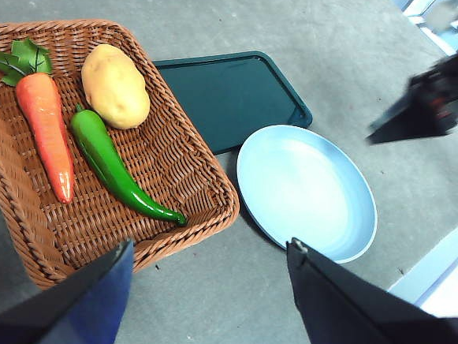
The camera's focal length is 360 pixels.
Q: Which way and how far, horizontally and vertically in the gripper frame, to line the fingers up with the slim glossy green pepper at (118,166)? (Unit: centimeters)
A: 9.2 cm left / 4.1 cm down.
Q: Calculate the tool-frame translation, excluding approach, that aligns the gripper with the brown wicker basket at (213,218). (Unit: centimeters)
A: 0.2 cm right / 8.4 cm down.
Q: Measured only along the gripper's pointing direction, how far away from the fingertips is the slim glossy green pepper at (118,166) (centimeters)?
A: Approximately 22.0 cm.
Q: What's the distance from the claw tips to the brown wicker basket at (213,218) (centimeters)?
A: About 21.0 cm.
